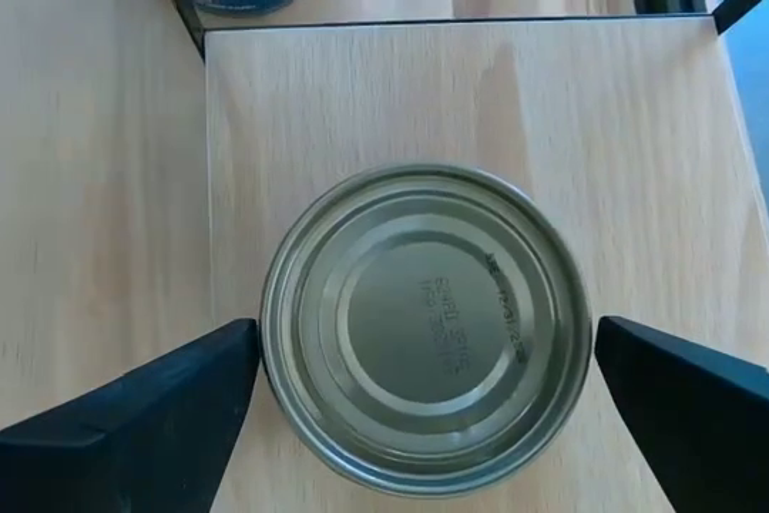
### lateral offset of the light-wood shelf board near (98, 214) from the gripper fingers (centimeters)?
13.3cm left

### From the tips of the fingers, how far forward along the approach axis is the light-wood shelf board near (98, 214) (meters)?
Approx. 0.089m

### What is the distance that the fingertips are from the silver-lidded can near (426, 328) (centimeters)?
Approx. 0.3cm

